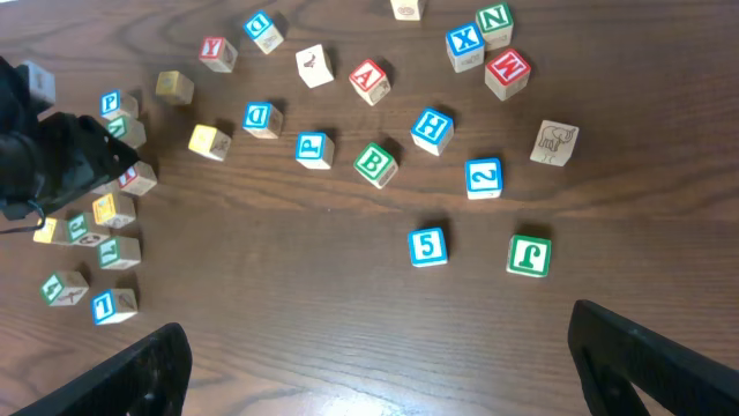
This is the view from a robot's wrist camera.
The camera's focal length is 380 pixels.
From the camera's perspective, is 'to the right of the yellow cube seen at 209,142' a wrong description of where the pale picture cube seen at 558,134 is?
No
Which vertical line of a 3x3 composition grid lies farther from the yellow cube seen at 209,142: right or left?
Right
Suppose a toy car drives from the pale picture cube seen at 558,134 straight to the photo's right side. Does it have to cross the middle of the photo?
No
